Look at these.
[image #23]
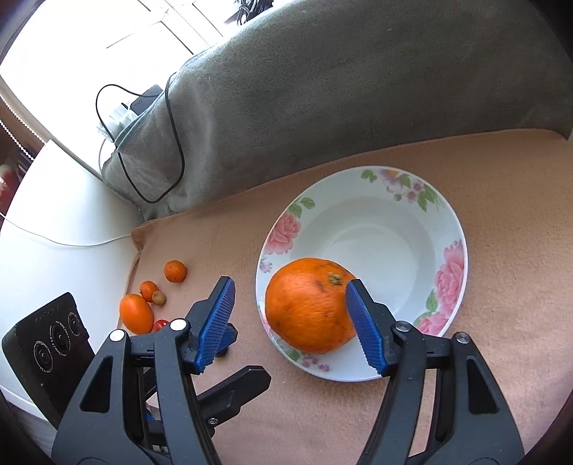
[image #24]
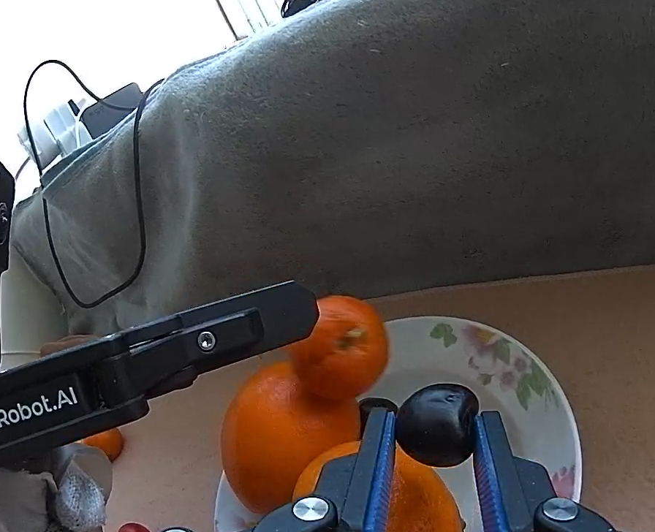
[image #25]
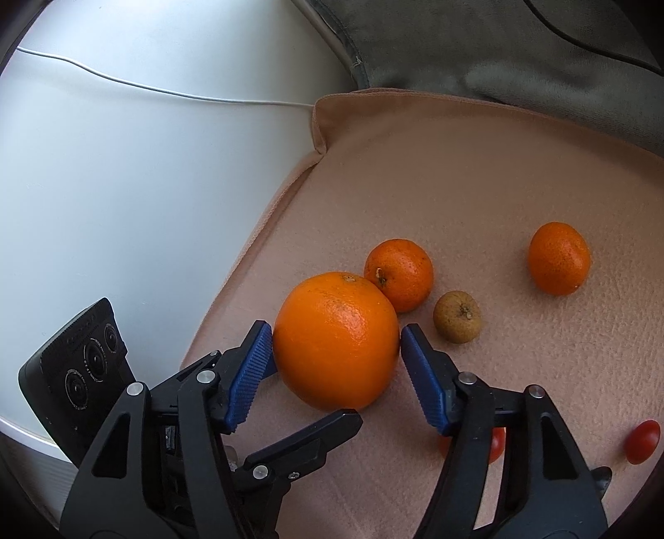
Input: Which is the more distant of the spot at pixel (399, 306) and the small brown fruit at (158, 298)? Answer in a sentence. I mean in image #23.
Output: The more distant is the small brown fruit at (158, 298).
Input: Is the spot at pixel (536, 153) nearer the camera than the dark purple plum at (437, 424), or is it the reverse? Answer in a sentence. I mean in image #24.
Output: The dark purple plum at (437, 424) is nearer the lens.
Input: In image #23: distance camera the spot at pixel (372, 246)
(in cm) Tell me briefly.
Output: About 18.0 cm.
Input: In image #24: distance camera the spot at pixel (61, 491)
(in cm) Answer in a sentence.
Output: It's about 12.3 cm away.
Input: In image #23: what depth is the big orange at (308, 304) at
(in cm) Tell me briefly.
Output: 12.0 cm from the camera.
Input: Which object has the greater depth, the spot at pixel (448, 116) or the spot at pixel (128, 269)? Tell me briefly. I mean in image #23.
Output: Farther: the spot at pixel (128, 269)
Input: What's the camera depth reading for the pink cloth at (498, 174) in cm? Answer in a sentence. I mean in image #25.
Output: I'd say 13.9 cm.
